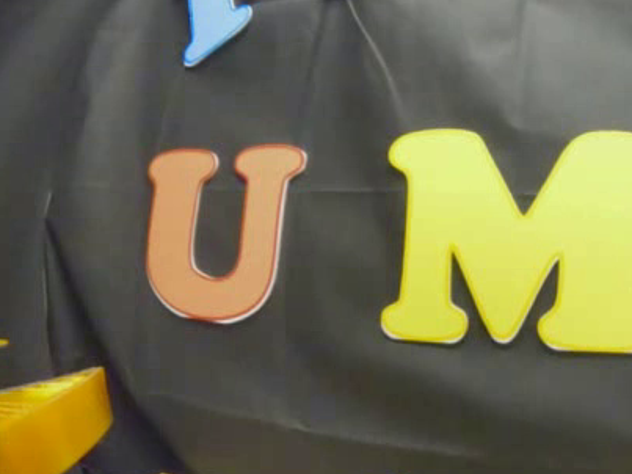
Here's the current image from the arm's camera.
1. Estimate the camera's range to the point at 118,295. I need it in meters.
0.875 m
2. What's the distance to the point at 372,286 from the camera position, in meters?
0.665 m
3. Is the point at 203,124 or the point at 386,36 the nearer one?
the point at 386,36
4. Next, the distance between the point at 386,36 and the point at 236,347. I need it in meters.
0.565 m
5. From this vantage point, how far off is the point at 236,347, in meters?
0.752 m
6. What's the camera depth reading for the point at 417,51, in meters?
0.684 m
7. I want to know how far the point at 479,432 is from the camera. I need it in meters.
0.572 m
